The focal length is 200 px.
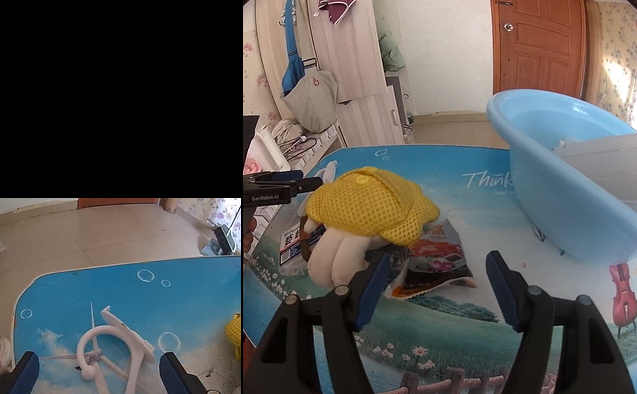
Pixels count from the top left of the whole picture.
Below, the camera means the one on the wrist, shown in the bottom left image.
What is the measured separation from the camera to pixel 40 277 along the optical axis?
18.1 centimetres

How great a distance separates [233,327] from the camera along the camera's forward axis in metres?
0.14

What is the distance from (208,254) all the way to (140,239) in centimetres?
53.8

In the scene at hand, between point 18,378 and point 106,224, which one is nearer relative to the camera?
point 18,378

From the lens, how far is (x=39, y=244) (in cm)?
108.6

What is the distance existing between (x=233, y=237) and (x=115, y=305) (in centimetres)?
163.3

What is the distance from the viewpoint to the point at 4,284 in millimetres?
839

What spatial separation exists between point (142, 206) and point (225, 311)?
1.78m

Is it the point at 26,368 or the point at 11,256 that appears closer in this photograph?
the point at 26,368

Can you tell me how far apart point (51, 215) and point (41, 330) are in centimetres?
145.3

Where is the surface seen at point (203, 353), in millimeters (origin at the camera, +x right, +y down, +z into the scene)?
(73, 49, 153)

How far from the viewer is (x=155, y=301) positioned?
0.18m

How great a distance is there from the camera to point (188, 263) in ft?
0.80

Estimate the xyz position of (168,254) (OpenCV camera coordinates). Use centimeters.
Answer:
(32.9, -27.3, 126.5)

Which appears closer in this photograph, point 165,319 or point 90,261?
point 165,319

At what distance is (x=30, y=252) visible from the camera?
1.02m

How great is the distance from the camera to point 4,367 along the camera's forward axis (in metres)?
0.53
